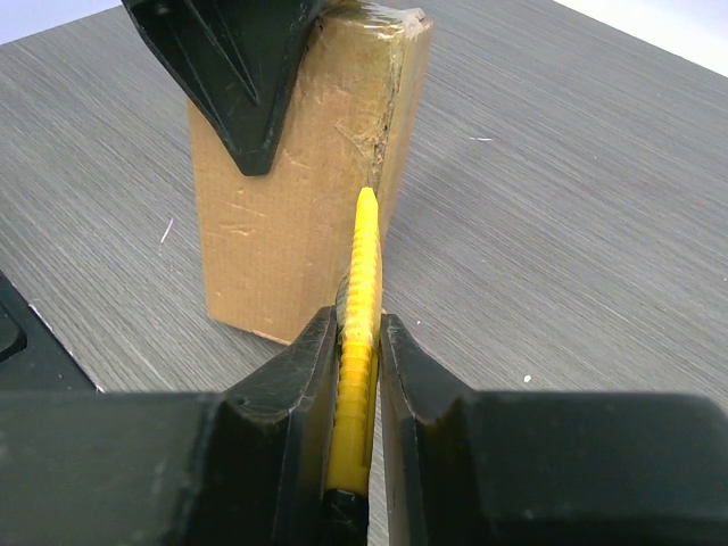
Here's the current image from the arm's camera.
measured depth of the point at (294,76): 171 mm
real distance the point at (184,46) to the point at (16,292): 231 mm
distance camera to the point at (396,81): 169 mm
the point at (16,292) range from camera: 295 mm
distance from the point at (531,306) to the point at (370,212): 213 mm
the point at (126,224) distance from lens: 334 mm
